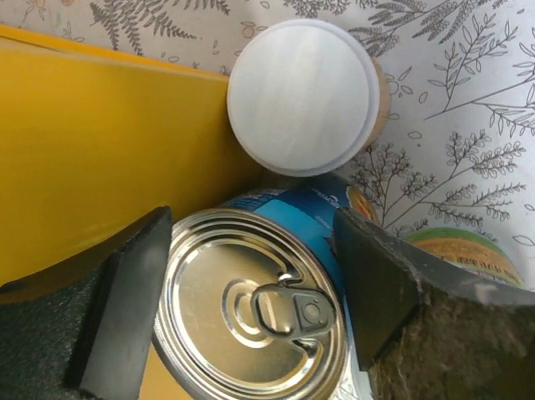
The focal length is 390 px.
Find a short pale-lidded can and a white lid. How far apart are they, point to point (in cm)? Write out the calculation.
Short pale-lidded can: pixel (249, 322), depth ≈ 14.8 cm
White lid: pixel (304, 80), depth ≈ 16.2 cm
Offset in the image plane ≈ 9.7 cm
Depth offset = 16.2 - 14.8 = 1.4 cm
Straight-line distance = sqrt(offset in the image plane^2 + depth offset^2) = sqrt(9.7^2 + 1.4^2) = 9.8 cm
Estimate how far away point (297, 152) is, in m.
0.167
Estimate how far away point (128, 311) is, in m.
0.098
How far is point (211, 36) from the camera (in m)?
0.258
